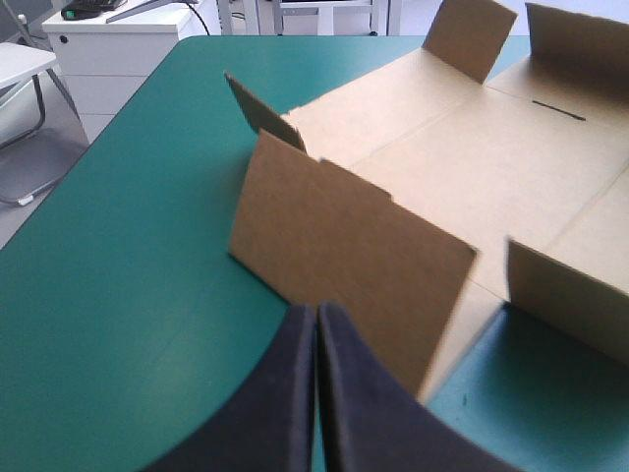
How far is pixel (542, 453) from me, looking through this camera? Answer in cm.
26.4 cm

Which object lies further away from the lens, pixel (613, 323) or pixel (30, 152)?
Pixel (30, 152)

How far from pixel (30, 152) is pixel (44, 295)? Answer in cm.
187.6 cm

